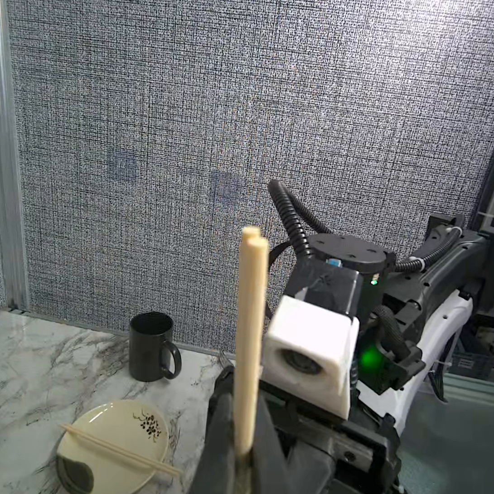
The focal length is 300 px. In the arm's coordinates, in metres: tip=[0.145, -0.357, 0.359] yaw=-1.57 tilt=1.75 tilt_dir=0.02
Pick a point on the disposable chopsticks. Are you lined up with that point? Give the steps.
Disposable chopsticks: at (252, 317)
Where the gripper would land if lowered straight down: below the image
Gap right in the image: about -0.001 m
Gap up in the image: about -0.019 m, after correcting for the viewing angle (in raw pixels, the point is above the landing spot)
Image right, in the arm's axes = (cos(yaw), sin(yaw)) = (cos(-1.57), sin(-1.57)) = (0.001, -1.000)
Image up, in the arm's axes = (-sin(yaw), cos(yaw)) = (1.000, 0.001)
Move = gap right * image right + gap up * image up = -0.001 * (0.001, -1.000) + (-0.019) * (1.000, 0.001) = (-0.019, 0.001) m
Goal = tip + move = (0.145, -0.357) + (-0.019, 0.001) = (0.126, -0.356) m
Length of the move = sqrt((-0.019)^2 + 0.001^2) = 0.019 m
Lined up (within 0.02 m)? 0.019 < 0.02, so yes
